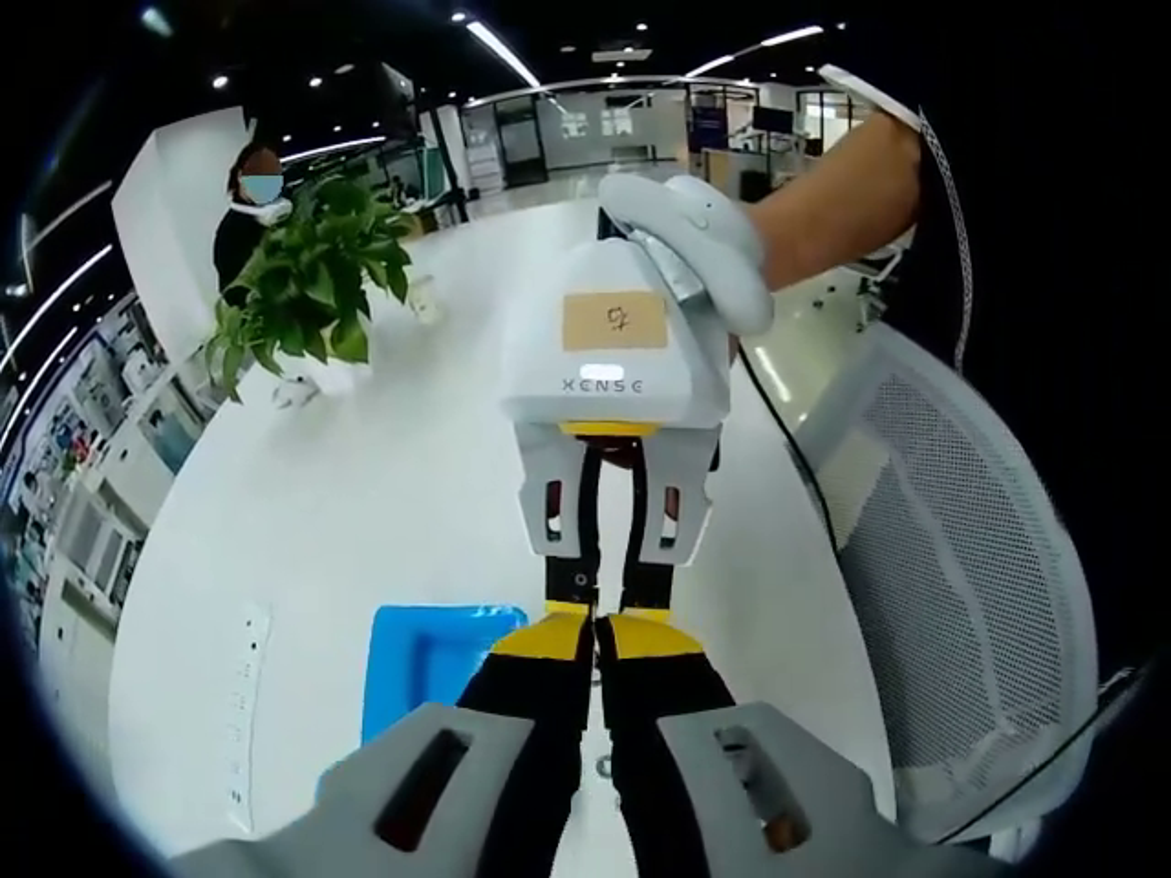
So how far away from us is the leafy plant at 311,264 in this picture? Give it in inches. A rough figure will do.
around 14 inches
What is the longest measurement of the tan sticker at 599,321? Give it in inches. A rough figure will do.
around 1 inch
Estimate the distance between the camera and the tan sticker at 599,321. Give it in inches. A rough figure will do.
around 4 inches
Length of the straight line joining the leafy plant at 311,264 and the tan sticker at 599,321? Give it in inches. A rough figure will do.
around 19 inches
